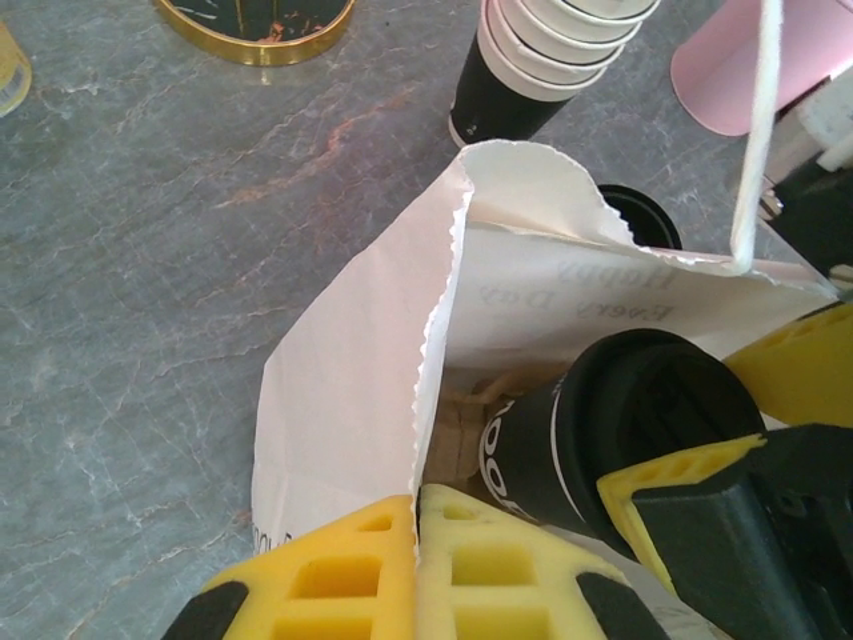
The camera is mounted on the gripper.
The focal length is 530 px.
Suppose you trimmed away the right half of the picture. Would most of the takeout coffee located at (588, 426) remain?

no

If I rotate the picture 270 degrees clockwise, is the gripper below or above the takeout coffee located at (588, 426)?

below

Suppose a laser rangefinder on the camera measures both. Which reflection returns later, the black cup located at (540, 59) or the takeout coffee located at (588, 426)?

the black cup

